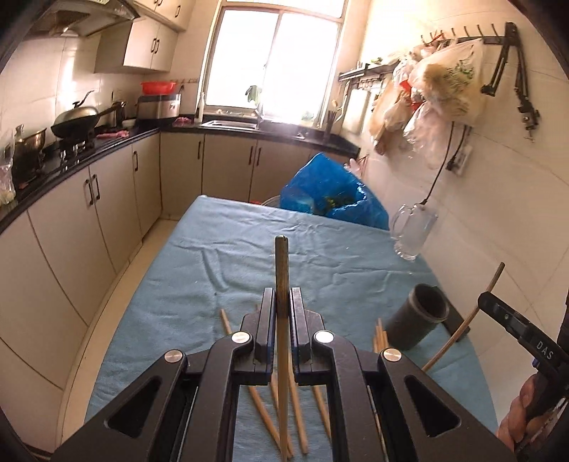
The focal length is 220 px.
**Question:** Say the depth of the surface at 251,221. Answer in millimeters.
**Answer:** Around 552 mm.

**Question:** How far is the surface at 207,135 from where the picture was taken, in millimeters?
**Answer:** Around 1316 mm.

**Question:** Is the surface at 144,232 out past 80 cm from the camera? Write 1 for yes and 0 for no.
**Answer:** 1

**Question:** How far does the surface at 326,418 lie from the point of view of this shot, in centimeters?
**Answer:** Around 20.6 cm.

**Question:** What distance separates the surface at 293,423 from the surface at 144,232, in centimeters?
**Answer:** Around 157.6 cm.

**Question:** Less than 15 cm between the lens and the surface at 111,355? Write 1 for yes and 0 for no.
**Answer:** 0

